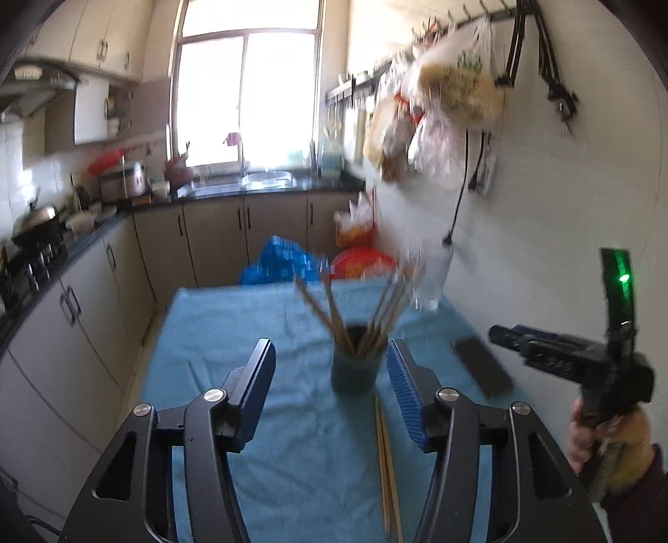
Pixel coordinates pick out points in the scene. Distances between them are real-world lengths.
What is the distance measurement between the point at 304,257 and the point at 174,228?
923 mm

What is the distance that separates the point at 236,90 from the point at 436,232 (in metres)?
1.785

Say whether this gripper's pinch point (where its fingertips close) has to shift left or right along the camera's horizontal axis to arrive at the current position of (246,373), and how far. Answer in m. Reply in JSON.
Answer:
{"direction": "left", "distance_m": 0.034}

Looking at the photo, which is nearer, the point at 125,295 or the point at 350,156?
the point at 125,295

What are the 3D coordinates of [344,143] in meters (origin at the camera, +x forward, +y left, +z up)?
(1.658, -0.090, 0.961)

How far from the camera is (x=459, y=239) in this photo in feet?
2.460

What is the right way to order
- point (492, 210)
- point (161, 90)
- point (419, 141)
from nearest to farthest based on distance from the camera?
point (492, 210)
point (419, 141)
point (161, 90)

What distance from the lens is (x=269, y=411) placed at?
354mm

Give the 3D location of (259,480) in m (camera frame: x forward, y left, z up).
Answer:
(0.253, 0.097, -0.267)

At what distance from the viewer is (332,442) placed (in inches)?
12.48

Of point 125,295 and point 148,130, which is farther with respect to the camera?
point 148,130

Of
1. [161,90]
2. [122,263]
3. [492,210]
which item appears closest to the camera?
[492,210]

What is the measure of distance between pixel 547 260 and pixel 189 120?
2.248 m

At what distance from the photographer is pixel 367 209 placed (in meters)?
1.287

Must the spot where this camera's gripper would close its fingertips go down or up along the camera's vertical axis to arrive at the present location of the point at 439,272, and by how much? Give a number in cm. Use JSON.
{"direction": "up", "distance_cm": 5.0}

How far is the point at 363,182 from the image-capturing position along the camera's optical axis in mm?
1473

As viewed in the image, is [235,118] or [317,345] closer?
[317,345]

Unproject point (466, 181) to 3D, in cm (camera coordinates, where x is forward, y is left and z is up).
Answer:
(65.7, -40.6, 29.3)

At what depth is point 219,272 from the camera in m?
1.520

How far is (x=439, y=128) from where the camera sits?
63.6cm

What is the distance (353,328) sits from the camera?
1.307ft

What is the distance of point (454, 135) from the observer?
62.5 cm

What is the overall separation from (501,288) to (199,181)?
195.5 centimetres

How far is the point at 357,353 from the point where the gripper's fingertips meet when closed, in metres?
0.276

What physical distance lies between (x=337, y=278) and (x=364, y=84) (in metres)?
1.033

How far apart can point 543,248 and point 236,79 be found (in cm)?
213.1

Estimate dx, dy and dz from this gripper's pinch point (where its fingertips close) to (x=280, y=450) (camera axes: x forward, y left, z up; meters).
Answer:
(0.168, 0.072, -0.208)
